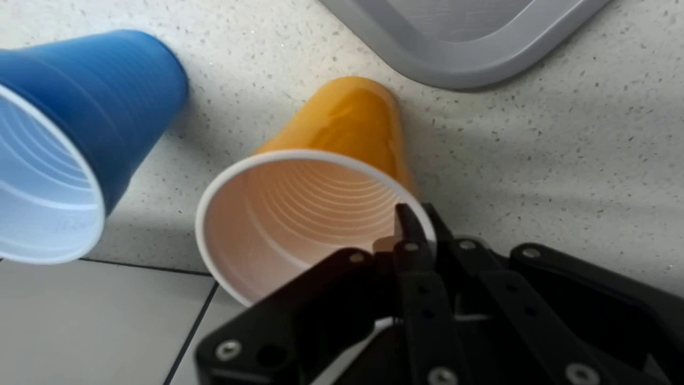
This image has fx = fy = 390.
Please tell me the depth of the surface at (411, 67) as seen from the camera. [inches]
That's 8.1 inches.

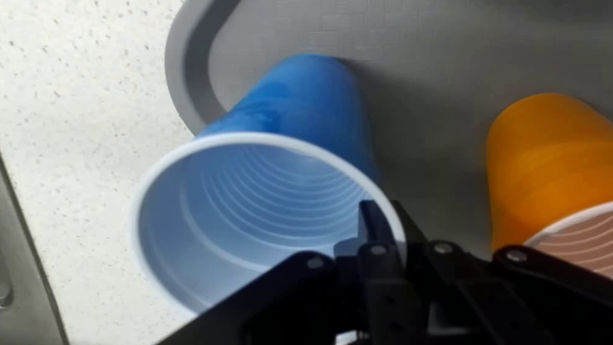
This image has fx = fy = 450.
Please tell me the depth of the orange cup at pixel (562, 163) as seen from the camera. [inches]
That's 6.7 inches.

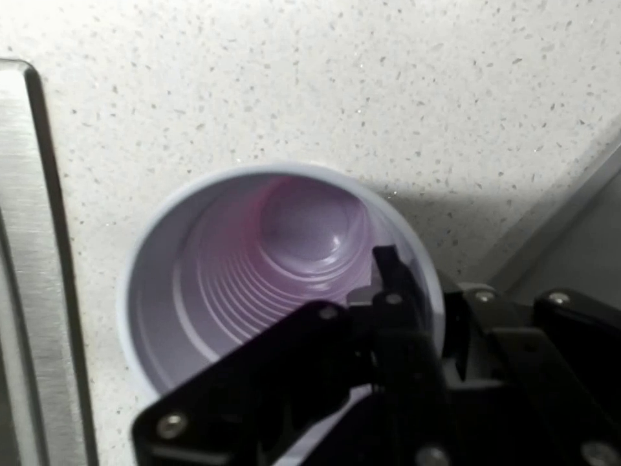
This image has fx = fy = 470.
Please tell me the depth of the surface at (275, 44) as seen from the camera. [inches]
That's 8.8 inches.

